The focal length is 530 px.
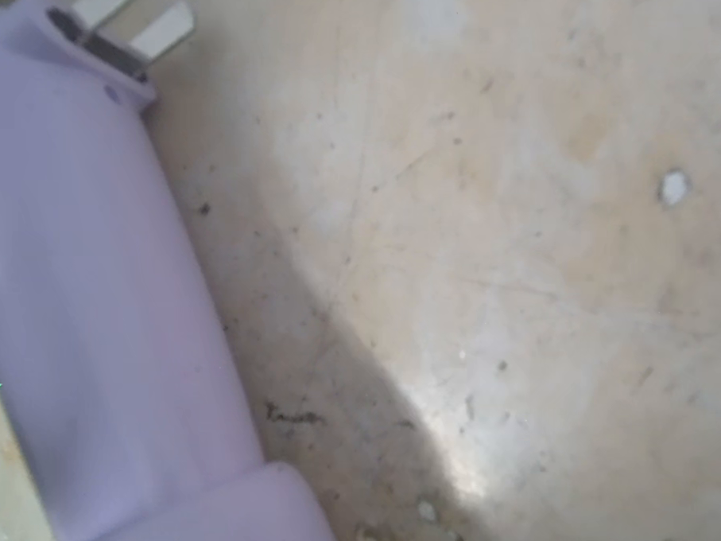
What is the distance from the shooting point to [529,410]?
3.21 inches

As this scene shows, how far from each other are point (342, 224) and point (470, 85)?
0.103 ft

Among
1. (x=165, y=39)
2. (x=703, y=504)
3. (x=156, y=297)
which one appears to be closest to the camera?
(x=703, y=504)

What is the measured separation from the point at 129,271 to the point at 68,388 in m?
0.018

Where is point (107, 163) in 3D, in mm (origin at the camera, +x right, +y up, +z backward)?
(-40, 16, -93)

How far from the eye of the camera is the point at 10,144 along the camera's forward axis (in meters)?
0.090

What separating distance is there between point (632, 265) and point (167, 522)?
0.074 meters

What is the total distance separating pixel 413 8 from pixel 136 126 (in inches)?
2.06

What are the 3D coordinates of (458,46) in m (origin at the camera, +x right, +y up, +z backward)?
(0.016, 0.032, -0.085)

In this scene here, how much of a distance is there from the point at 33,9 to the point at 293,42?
40 millimetres

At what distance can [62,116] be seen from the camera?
0.093 metres

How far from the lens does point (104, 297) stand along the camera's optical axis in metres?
0.087

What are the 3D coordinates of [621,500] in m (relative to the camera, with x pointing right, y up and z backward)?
(0.040, -0.032, -0.075)

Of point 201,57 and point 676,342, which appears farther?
point 201,57

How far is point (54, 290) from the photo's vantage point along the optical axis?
0.087 metres

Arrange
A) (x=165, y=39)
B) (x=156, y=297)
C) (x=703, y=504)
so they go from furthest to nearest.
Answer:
(x=165, y=39) > (x=156, y=297) > (x=703, y=504)

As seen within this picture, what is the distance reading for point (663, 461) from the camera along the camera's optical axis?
71mm

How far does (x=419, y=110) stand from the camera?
0.291 ft

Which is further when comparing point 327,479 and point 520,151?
point 327,479

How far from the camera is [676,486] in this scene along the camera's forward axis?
7.1 centimetres

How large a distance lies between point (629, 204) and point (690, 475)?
37mm

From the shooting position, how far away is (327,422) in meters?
0.103

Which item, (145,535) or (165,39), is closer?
(145,535)
